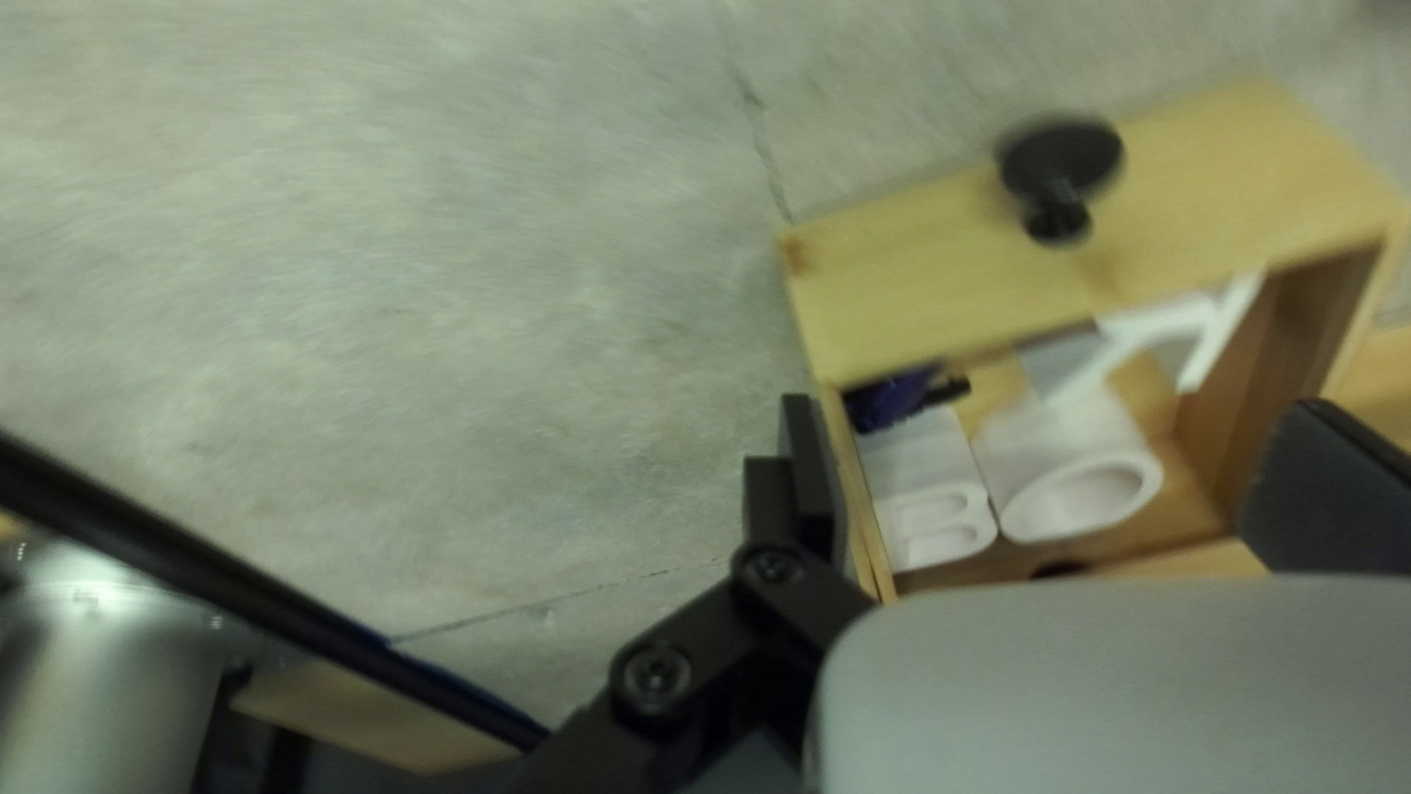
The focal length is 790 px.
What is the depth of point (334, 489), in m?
0.352
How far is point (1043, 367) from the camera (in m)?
0.292
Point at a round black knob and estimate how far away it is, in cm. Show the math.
Position in the image: (1060, 158)
Edges: (1050, 122), (1083, 237)
Apparent size = sqrt((1083 - 1050)**2 + (237 - 122)**2) = 120 px
True size ~ 3.2 cm
Depth = focal length * true size / apparent size = 790 * 3.2 / 120 = 21.1 cm
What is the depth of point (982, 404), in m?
0.332
